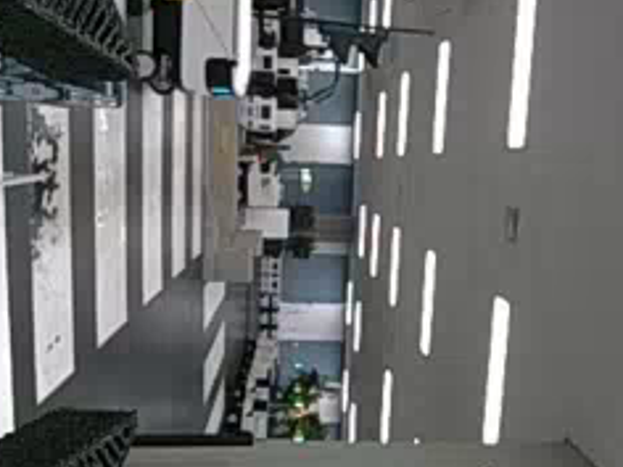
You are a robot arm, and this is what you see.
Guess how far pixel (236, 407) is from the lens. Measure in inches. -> 364.9
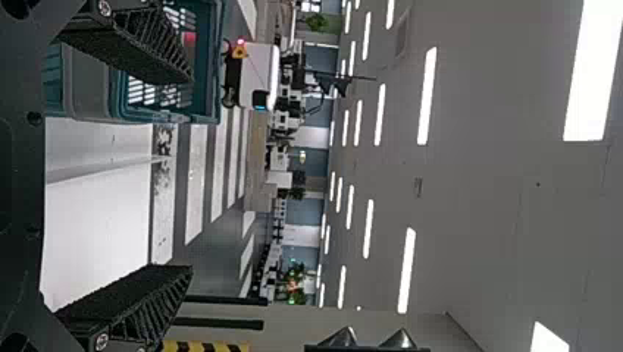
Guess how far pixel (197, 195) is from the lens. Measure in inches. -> 136.1
